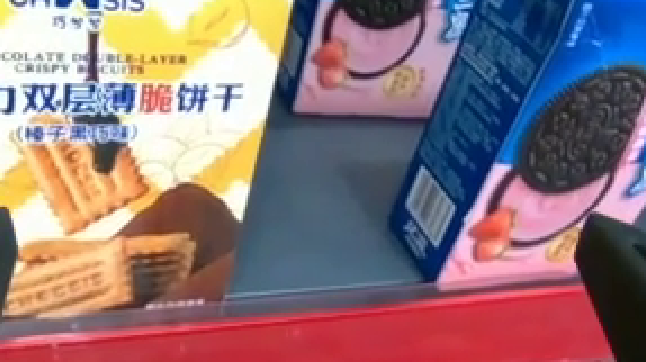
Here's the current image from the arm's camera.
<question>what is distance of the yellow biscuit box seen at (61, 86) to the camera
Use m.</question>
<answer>about 0.198 m</answer>
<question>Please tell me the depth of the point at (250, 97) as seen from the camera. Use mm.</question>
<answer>about 224 mm</answer>
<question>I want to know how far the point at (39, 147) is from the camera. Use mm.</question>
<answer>about 206 mm</answer>
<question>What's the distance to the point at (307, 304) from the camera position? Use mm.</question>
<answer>about 298 mm</answer>
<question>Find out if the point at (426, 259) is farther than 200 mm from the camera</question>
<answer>yes</answer>
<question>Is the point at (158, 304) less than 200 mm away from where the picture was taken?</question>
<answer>no</answer>
